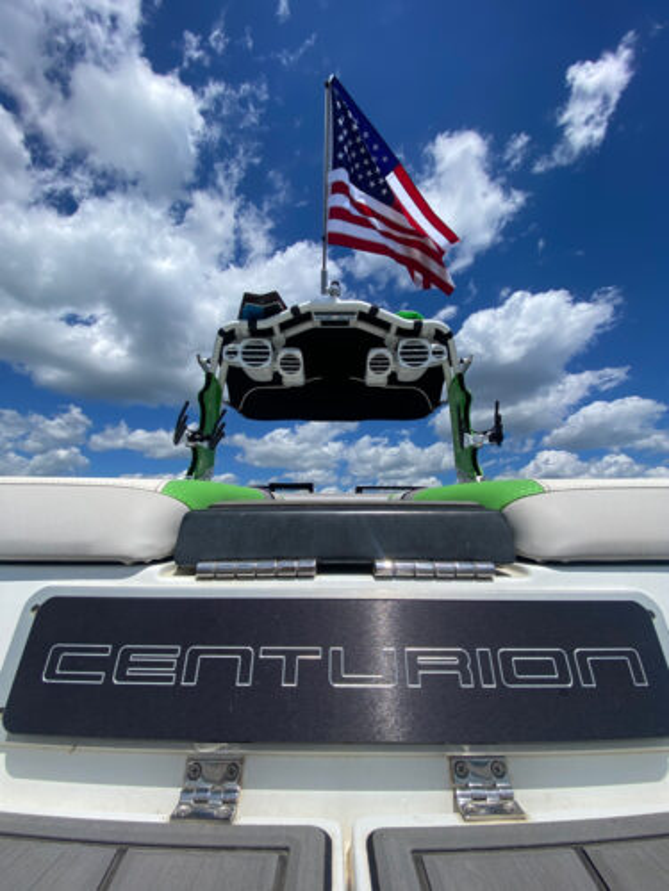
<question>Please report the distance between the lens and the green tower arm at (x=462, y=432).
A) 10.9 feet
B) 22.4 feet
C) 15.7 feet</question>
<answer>A)</answer>
